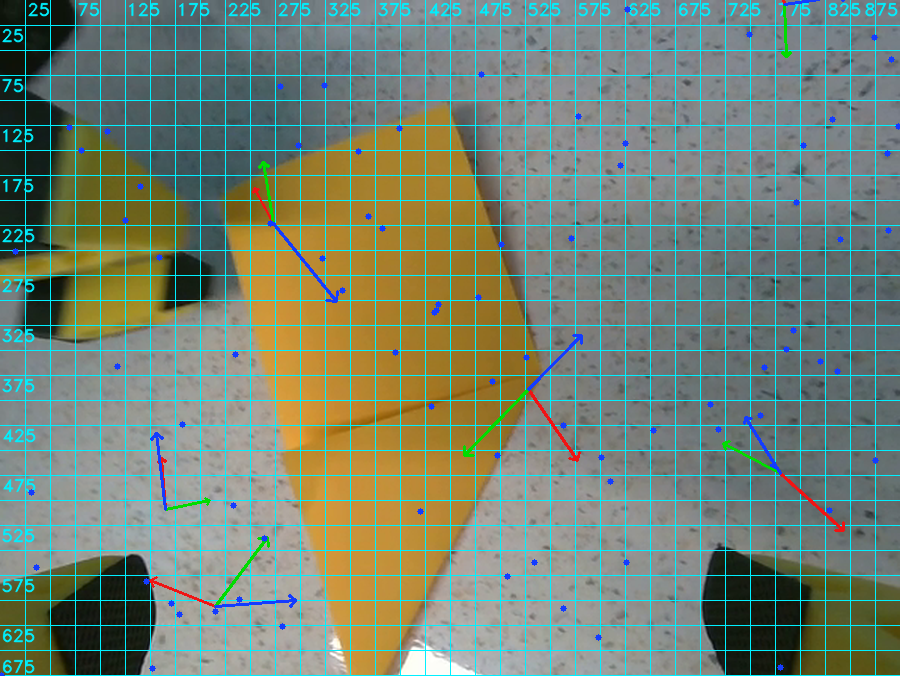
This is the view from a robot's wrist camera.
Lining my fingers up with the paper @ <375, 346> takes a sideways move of 1.9 cm left.
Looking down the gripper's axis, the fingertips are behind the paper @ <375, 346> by 13.8 cm.
